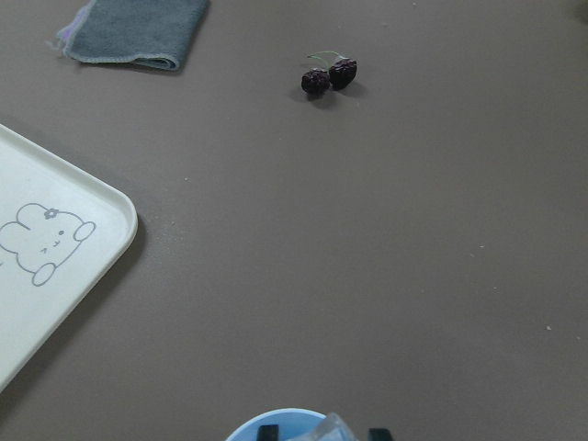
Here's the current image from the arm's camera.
Measure pixel (209, 324) to pixel (288, 252), straight line. Use cm. Round it. Answer in JSON.
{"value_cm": 8}

What's nearer the camera in this picture, pixel (490, 425) or pixel (19, 237)? Answer in JSON.
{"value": "pixel (490, 425)"}

Pixel (374, 39) nearer to the lens than pixel (209, 324)? Answer in JSON.
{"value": false}

Say whether pixel (39, 193) is located less than 10 cm from the camera that shot this. Answer in JSON.
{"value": false}

What distance separates pixel (516, 276) from the camera in cm? Round it. Answer in JSON.
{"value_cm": 31}

